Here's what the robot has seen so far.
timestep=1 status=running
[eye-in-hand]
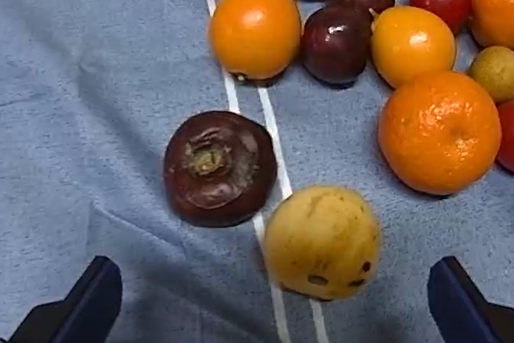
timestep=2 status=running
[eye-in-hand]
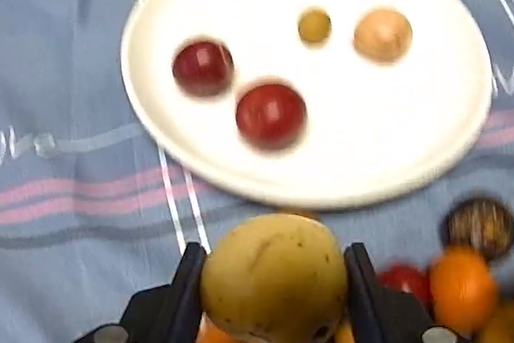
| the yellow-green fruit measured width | 4 cm |
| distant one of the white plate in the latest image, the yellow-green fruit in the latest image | the white plate |
